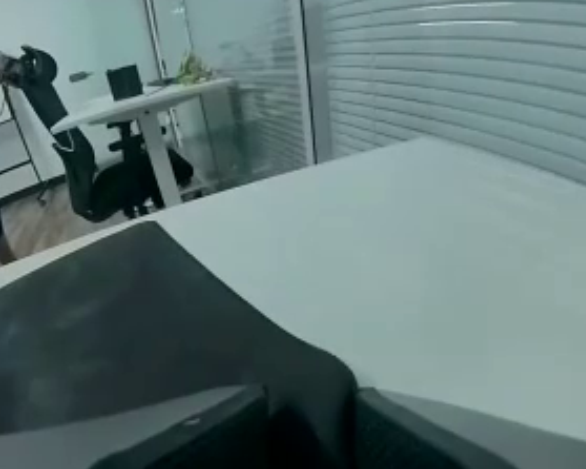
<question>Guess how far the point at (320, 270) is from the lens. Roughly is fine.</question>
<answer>The point at (320, 270) sits about 0.22 m away.</answer>
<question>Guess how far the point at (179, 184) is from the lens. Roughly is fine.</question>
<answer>The point at (179, 184) sits about 1.41 m away.</answer>
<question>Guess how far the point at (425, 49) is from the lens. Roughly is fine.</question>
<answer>The point at (425, 49) sits about 0.40 m away.</answer>
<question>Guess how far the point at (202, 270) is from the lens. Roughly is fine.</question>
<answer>The point at (202, 270) sits about 0.19 m away.</answer>
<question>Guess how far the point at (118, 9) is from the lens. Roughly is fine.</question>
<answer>The point at (118, 9) sits about 2.76 m away.</answer>
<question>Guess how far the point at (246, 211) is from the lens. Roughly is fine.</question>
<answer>The point at (246, 211) sits about 0.30 m away.</answer>
